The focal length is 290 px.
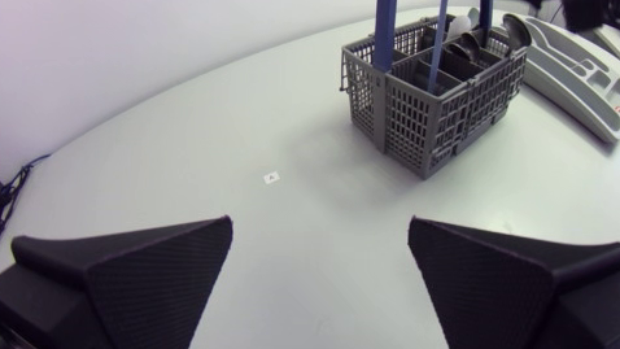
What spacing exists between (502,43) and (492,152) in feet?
0.514

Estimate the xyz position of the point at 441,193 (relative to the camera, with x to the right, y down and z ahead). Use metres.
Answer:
(0.149, 0.024, 0.311)

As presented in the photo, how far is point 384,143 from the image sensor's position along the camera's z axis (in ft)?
1.122

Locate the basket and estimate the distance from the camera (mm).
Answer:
(437, 104), 241 mm

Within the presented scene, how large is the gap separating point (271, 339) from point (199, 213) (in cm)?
18.0

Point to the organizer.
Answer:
(581, 70)

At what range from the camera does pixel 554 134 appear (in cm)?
33.4

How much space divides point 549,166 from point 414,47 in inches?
10.06

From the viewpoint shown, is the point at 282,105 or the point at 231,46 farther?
the point at 231,46

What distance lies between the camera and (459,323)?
0.070m

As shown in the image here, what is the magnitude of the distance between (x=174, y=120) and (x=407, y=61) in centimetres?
41.1

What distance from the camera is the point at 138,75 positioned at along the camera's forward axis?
540 millimetres

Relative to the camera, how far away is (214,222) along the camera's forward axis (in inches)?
3.64

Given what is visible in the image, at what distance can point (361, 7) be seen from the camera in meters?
0.668

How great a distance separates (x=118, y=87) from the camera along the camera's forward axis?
0.532 metres

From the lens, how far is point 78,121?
52.3cm

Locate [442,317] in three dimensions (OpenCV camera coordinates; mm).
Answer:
(42, 47, 81)

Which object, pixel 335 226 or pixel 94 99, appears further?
pixel 94 99

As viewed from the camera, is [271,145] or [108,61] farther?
[108,61]
